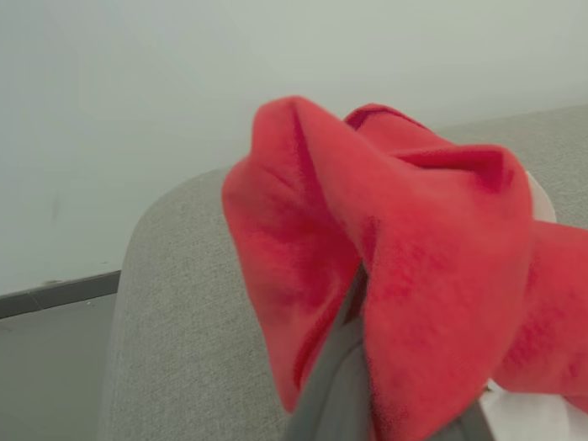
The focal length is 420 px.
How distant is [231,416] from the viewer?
21.8 cm

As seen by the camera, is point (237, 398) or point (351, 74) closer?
point (237, 398)

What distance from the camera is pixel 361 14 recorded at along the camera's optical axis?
0.590 metres

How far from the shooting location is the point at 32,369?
2.294ft

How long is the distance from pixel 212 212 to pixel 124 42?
330 millimetres

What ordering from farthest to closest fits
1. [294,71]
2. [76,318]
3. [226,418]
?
1. [76,318]
2. [294,71]
3. [226,418]

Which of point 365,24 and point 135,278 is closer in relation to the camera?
point 135,278

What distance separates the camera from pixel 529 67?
0.686 meters

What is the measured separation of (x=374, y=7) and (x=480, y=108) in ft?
0.912

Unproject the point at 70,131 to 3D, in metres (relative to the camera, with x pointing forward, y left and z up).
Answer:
(0.623, 0.298, 0.119)

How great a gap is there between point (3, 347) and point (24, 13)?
1.697ft

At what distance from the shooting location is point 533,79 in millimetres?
704

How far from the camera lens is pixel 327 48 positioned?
613 mm

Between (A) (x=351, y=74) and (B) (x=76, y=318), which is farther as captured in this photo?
(B) (x=76, y=318)

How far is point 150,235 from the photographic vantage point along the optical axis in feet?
1.198

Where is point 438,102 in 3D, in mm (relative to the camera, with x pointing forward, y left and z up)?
(699, -248, 204)

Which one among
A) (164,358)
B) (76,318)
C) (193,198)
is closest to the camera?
(164,358)

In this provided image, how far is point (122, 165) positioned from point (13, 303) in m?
0.336

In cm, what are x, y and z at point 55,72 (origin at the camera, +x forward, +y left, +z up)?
(57.4, 29.2, 18.1)

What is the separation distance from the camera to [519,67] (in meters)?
0.683

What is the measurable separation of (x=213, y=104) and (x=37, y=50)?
0.209m

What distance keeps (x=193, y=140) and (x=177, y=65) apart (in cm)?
11.2

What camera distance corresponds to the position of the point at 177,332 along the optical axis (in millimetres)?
272
